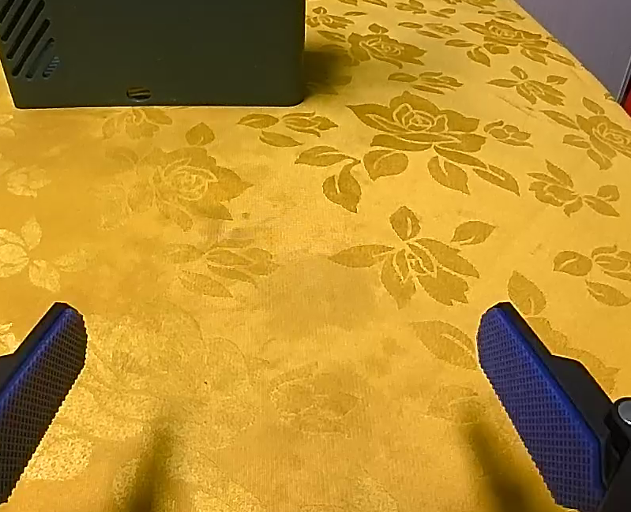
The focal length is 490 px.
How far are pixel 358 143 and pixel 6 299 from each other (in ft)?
0.664

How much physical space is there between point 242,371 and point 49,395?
3.44 inches

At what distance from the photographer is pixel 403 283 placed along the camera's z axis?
8.08 inches

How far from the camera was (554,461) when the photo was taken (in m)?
0.080

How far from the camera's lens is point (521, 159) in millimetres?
269

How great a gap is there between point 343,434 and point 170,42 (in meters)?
0.231

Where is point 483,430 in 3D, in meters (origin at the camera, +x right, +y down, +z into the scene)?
(0.061, 0.064, 0.161)

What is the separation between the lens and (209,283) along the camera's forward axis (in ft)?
0.658

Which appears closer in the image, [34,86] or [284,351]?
[284,351]

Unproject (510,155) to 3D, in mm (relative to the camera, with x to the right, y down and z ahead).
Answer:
(118, -57, 271)

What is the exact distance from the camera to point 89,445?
5.82 inches

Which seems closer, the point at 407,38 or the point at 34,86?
the point at 34,86

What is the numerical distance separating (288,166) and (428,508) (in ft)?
0.590

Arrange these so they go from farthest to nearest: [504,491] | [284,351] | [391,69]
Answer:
[391,69], [284,351], [504,491]

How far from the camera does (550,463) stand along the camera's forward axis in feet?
0.266

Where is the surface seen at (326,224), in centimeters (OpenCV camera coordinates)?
(0.5, -1.5, 22.8)

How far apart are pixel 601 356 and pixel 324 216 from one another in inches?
5.66

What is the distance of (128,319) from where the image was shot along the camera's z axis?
185 millimetres

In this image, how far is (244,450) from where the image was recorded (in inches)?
6.06

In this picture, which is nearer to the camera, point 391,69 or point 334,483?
point 334,483

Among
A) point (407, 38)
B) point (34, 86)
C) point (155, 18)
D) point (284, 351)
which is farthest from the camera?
point (407, 38)

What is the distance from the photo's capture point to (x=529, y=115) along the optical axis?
0.302 meters

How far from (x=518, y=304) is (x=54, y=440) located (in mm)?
190
